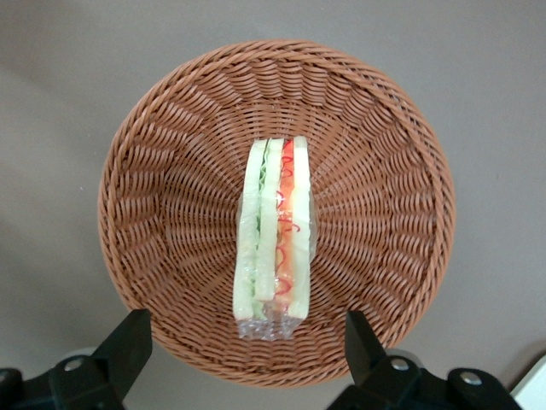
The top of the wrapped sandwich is 5.2 inches above the table.
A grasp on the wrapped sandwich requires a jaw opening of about 2.1 inches.
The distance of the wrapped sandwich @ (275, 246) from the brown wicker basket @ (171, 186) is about 5.6 inches.
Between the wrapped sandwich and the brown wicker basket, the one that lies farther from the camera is the brown wicker basket.
